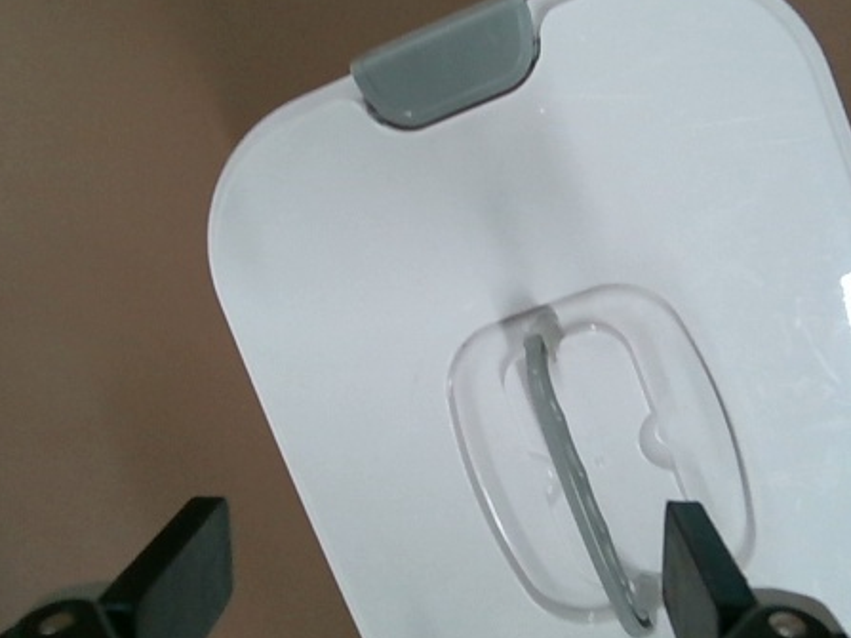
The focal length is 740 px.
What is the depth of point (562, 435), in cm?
27.3
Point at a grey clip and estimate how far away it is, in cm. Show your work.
Position in the image: (476, 54)
Edge pixels: (369, 102), (534, 29)
Apparent span = sqrt((534 - 369)**2 + (102 - 29)**2) = 180 px
True span ~ 6.2 cm
Distance = focal length * true span / apparent span = 740 * 6.2 / 180 = 25.5 cm
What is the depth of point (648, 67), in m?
0.25
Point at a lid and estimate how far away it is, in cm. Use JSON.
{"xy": [577, 301], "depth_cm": 26.5}
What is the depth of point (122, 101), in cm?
43.7
